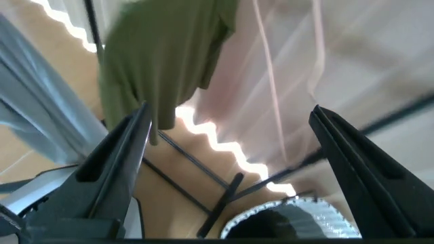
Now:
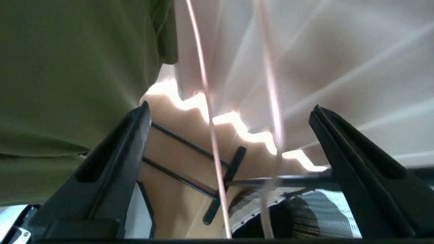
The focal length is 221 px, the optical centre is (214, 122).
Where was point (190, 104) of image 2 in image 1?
[200, 129]
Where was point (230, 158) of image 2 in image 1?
[229, 181]
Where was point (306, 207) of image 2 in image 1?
[293, 235]
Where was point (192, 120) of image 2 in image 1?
[200, 144]
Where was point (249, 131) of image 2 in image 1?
[247, 160]
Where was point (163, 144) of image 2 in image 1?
[172, 158]
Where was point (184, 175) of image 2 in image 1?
[186, 189]
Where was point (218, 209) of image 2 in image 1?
[213, 225]
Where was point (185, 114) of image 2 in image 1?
[195, 137]
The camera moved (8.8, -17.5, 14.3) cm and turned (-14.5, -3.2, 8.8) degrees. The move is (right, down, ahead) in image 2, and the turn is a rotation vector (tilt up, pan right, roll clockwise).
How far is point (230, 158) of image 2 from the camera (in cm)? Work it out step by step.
Same point in image 1: (229, 181)
Lens distortion: small
With the camera's turn undone = (229, 181) rotated by (14.5, 3.2, -8.8) degrees = (245, 120)
Parallax in y = 120 - 158 = -38 px
Pixels from centre = 120 - 122 = -2 px
Depth = (focal length · move down - pixels from centre · move ahead) / parallax = (221 · (-17.5) - (-2) · 14.3) / (-38) = (-3867.5 - (-28.6)) / (-38) = -3838.9 / (-38) = 101.0 cm
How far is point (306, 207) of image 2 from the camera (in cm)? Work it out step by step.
Same point in image 1: (293, 235)
Lens distortion: small
With the camera's turn undone = (293, 235) rotated by (14.5, 3.2, -8.8) degrees = (311, 160)
Parallax in y = 160 - 207 = -47 px
Pixels from centre = 160 - 122 = 38 px
Depth = (focal length · move down - pixels from centre · move ahead) / parallax = (221 · (-17.5) - 38 · 14.3) / (-47) = (-3867.5 - 543.4) / (-47) = -4410.9 / (-47) = 93.8 cm
